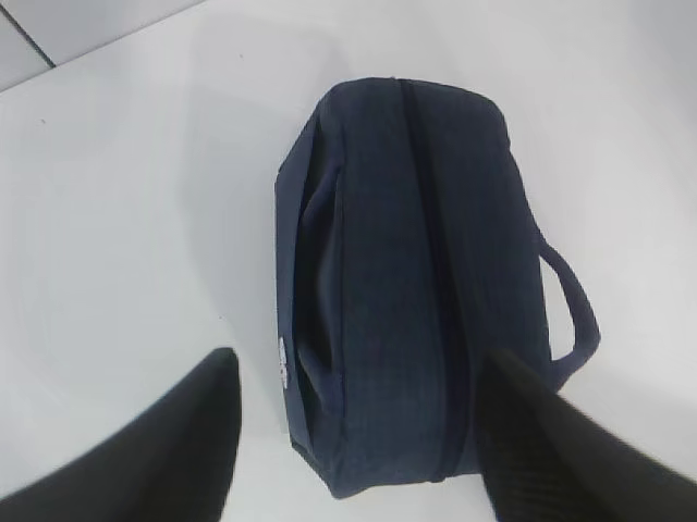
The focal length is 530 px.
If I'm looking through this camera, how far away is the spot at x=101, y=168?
41.1 centimetres
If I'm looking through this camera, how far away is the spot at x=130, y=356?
39.4 centimetres
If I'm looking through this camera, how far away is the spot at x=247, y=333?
40.5 centimetres
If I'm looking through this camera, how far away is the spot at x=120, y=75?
42.4 centimetres
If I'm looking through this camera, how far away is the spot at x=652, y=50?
49.2 centimetres
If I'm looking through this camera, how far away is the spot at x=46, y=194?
40.4 centimetres
